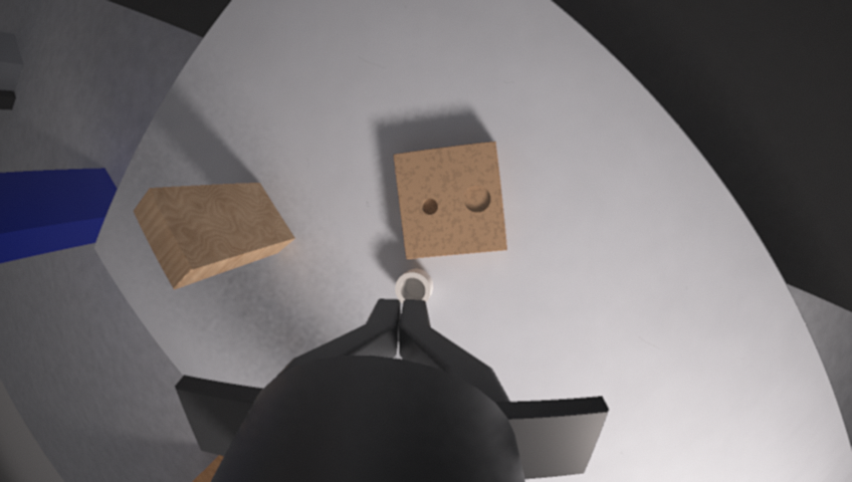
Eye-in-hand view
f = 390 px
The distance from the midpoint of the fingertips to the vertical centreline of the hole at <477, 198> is 3.8cm.
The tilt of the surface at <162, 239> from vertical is 90 degrees.
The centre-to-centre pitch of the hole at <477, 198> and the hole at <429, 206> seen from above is 4.1cm.
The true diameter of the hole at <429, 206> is 1.4cm.
